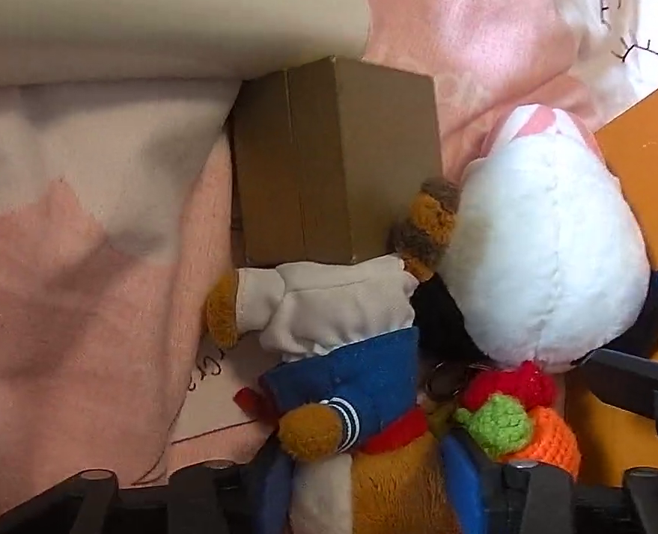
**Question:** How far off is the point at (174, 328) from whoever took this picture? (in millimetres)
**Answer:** Approx. 149 mm.

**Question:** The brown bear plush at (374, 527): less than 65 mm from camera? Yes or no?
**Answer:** No.

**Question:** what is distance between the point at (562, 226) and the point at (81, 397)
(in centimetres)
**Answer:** Approx. 15.1 cm.

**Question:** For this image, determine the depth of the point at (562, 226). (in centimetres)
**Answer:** Approx. 17.2 cm.

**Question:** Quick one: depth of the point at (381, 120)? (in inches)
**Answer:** Approx. 6.4 in.

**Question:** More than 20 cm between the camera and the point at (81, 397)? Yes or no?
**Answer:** No.

